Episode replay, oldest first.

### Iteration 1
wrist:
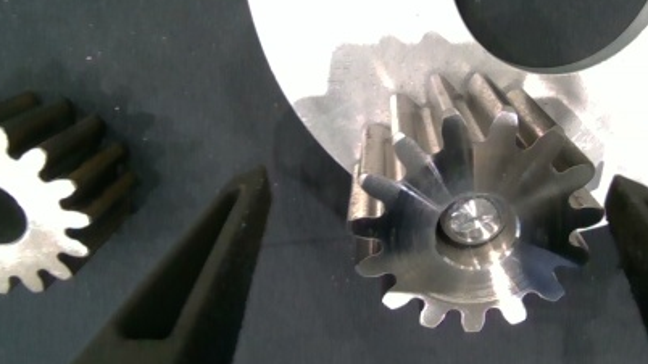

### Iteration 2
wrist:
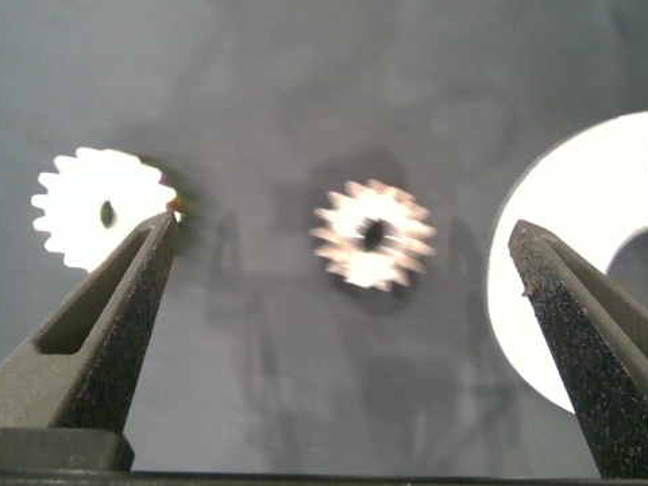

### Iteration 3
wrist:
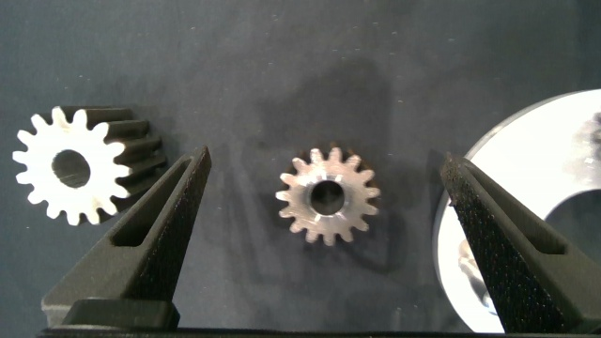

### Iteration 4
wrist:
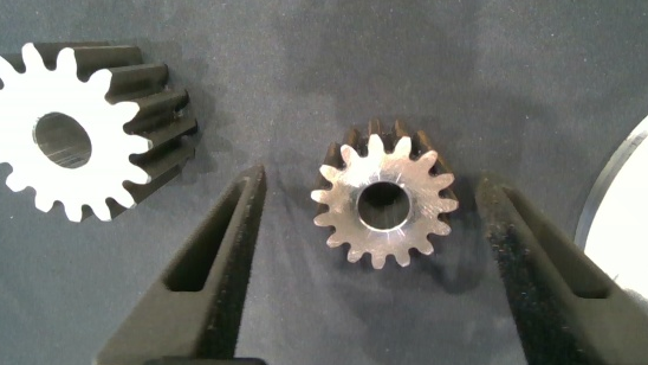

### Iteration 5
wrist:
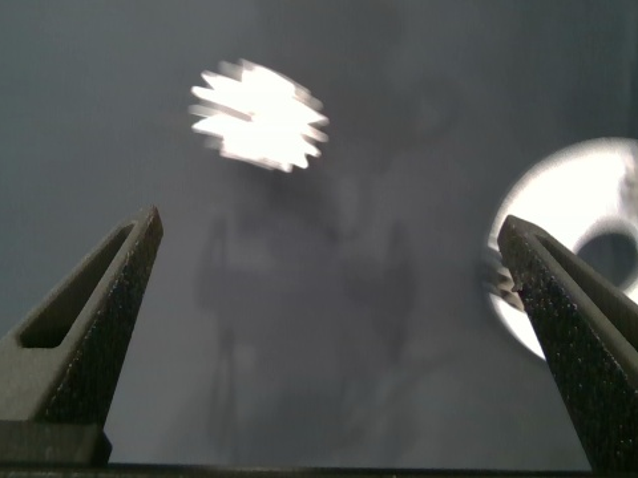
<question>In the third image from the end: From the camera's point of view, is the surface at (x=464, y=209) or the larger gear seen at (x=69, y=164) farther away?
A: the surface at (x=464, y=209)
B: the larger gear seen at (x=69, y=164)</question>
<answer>B</answer>
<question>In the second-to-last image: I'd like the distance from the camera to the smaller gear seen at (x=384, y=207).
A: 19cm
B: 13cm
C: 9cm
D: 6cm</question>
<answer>B</answer>
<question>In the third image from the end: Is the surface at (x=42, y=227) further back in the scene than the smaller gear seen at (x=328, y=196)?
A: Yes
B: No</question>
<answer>A</answer>
